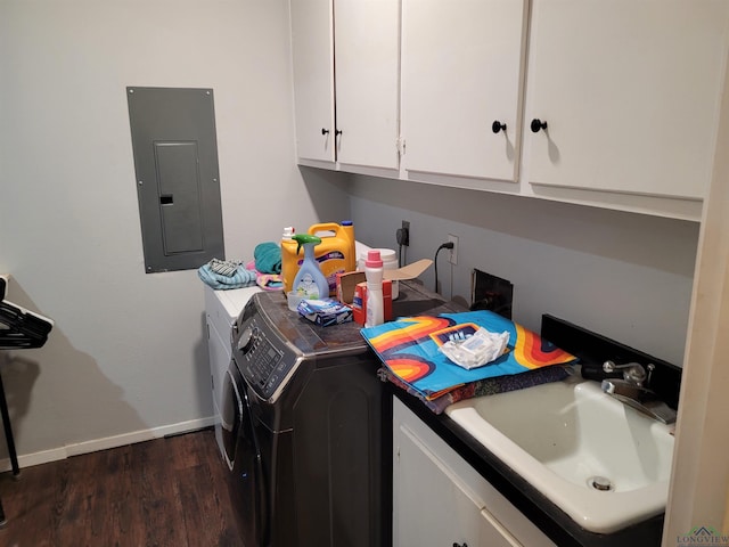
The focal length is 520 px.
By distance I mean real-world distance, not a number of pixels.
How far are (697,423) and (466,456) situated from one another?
0.58m

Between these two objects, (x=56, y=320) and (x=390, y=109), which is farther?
(x=56, y=320)

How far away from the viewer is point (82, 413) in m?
2.60

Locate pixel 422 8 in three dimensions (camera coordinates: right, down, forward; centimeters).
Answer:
(16, -72, 140)

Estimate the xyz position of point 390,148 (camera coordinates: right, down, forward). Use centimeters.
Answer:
(8, -40, 168)

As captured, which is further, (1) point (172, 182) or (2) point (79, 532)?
(1) point (172, 182)

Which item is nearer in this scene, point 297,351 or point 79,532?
point 297,351

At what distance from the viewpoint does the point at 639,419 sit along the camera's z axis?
112 centimetres

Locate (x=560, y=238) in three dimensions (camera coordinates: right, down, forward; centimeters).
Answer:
(54, -9, 142)

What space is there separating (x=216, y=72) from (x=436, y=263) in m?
1.45

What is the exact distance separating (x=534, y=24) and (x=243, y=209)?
6.34ft

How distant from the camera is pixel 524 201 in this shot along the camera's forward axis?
154cm

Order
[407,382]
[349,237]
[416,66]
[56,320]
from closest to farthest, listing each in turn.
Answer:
[407,382] → [416,66] → [349,237] → [56,320]

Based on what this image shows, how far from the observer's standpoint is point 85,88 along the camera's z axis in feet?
7.58

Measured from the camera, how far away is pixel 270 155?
2.71 metres

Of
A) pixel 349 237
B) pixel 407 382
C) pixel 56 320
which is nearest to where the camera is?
pixel 407 382

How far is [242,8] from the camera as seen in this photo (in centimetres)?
249

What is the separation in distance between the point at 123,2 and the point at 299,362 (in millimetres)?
1923

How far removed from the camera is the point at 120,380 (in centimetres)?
264

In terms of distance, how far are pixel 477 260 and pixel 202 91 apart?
1602 mm

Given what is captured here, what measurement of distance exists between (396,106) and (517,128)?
0.57 meters

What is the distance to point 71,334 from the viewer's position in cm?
251

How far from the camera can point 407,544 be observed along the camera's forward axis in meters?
1.41
